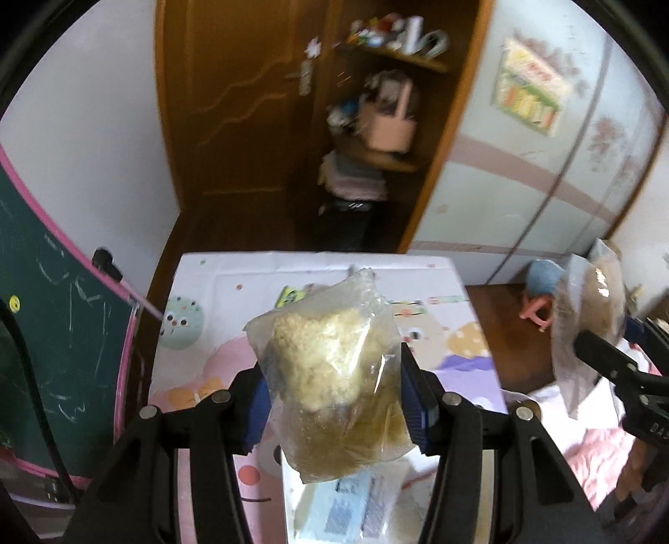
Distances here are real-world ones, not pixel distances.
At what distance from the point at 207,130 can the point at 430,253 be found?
136.2cm

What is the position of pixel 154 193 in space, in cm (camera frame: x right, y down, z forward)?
(-95.9, -48.6, 108.2)

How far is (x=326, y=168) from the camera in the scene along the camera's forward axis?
123.0cm

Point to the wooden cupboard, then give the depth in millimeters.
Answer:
[389,105], 825 millimeters

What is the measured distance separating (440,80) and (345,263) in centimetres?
72.7

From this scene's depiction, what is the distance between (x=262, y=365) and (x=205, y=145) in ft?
4.97

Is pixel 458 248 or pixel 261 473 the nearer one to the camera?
pixel 261 473

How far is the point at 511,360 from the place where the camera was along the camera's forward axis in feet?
3.99

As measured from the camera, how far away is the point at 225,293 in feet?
1.56

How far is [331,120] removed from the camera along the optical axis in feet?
3.39

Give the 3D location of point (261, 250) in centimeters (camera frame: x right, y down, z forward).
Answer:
(-41.0, -19.2, 145.2)

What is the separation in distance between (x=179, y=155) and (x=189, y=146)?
8.8cm

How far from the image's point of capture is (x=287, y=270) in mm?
532

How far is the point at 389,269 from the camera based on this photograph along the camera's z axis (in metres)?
0.57

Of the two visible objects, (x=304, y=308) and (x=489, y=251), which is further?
(x=489, y=251)

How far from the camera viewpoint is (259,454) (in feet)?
1.02

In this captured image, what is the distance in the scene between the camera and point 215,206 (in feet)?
4.97

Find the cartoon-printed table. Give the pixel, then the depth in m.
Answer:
(218, 293), 0.476 m

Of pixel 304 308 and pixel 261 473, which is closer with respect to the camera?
pixel 304 308
